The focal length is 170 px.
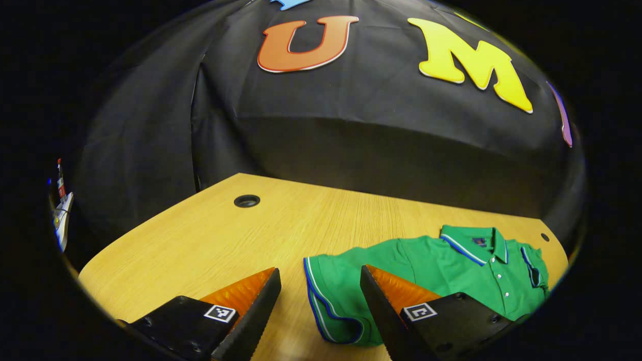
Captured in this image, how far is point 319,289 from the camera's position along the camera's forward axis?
0.440ft

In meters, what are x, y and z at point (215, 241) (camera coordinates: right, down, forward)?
(-0.149, 0.096, 0.181)

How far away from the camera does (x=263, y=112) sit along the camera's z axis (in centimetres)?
35.0

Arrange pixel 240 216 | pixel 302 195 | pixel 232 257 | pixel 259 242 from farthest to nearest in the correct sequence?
pixel 302 195 → pixel 240 216 → pixel 259 242 → pixel 232 257

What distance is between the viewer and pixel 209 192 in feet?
1.011

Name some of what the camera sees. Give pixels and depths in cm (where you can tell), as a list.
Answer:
- green polo shirt (455, 273)
- wooden table (199, 238): 17.8 cm

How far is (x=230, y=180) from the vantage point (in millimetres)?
380

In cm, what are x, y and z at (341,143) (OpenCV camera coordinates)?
(4.3, -8.9, 33.6)

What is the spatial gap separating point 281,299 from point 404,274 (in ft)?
0.479

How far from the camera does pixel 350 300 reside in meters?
0.122

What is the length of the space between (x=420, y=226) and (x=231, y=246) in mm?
312

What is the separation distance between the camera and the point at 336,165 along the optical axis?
35.9cm

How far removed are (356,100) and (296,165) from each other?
216 mm

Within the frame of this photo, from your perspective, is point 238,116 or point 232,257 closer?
point 232,257

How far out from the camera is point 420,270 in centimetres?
15.4

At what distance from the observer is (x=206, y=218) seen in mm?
224

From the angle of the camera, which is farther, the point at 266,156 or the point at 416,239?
the point at 266,156

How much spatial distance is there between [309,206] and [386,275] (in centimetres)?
20.8
